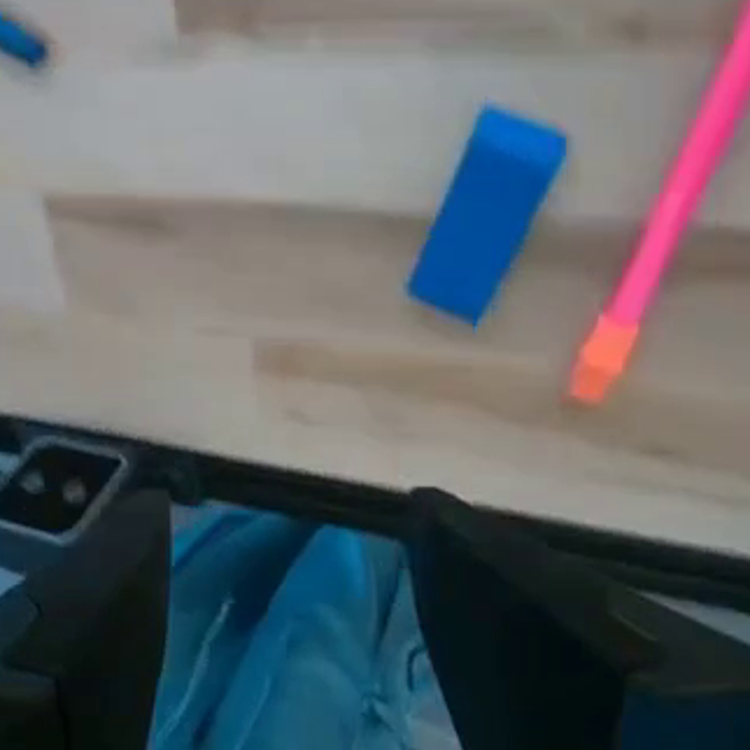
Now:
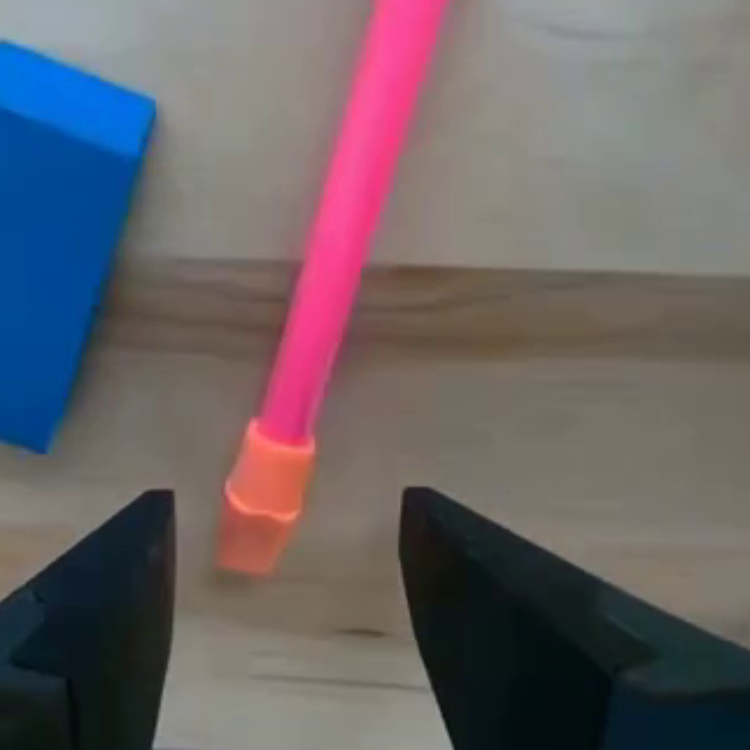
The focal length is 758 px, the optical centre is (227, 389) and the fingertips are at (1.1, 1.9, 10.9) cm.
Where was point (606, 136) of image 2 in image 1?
out of view
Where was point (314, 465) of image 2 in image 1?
[636, 340]
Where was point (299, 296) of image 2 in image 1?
[640, 246]
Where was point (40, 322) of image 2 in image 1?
[488, 253]
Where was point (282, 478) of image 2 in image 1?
[616, 347]
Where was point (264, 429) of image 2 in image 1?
[609, 319]
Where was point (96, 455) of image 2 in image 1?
[505, 326]
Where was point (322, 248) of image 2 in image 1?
[659, 220]
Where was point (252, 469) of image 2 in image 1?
[599, 341]
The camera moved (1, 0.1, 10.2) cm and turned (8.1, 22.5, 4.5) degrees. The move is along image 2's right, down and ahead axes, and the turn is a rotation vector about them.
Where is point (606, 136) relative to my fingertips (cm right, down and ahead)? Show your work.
In image 1: out of view, so can't triangulate
Depth by eye ≈ 9.2 cm
Right of the camera = (x - centre x) × depth / focal length = (606 - 227) × 9.2 / 758 = 4.6 cm
Down from the camera = (y - centre y) × depth / focal length = (136 - 389) × 9.2 / 758 = -3.1 cm
Offset = (right, down, depth) - fingertips = (4.6, -3.1, 9.2) - (1.1, 1.9, 10.9) = (3.5, -5.0, -1.7) cm
If I closed now, would that point be between the fingertips? no
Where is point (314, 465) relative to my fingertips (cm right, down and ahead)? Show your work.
In image 1: (636, 340)
Lens distortion: small, but the parallax is too slight for a reliable depth
Depth by eye ≈ 11.4 cm
Right of the camera = (x - centre x) × depth / focal length = (314 - 227) × 11.4 / 758 = 1.3 cm
Down from the camera = (y - centre y) × depth / focal length = (465 - 389) × 11.4 / 758 = 1.1 cm
Offset = (right, down, depth) - fingertips = (1.3, 1.1, 11.4) - (1.1, 1.9, 10.9) = (0.2, -0.8, 0.5) cm
If I closed now, would that point be between the fingertips? maybe
